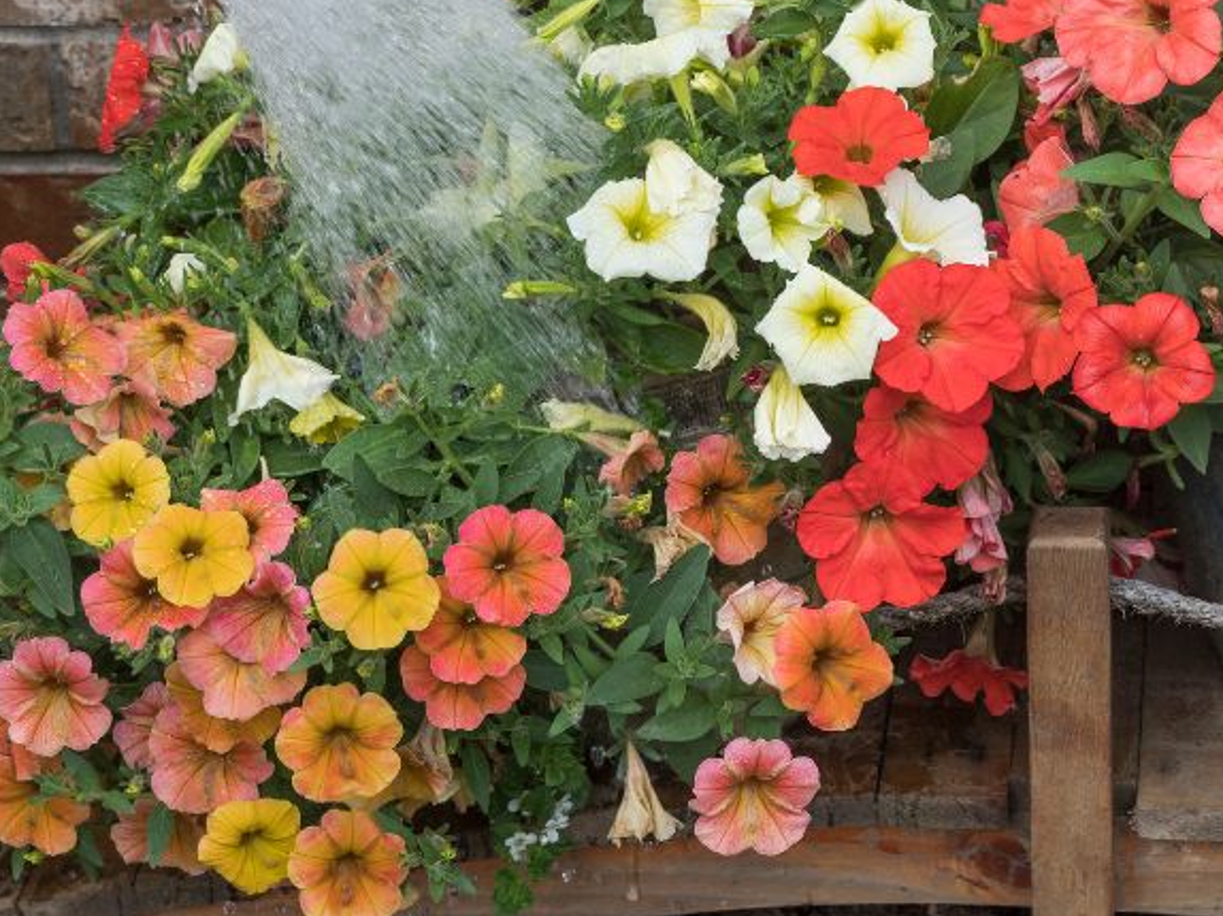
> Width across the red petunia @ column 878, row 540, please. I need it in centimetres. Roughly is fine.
~6 cm.
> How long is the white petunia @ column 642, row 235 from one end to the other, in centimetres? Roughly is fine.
~6 cm.
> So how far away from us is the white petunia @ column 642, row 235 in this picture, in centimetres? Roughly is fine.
~135 cm.
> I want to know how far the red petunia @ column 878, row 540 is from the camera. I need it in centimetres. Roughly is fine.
~138 cm.
